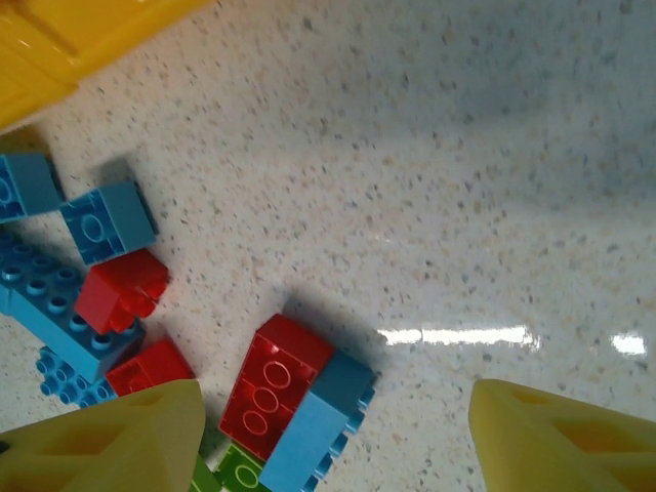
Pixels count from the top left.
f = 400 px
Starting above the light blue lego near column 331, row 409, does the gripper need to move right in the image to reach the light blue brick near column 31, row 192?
no

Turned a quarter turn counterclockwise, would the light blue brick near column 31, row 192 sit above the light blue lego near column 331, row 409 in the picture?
no

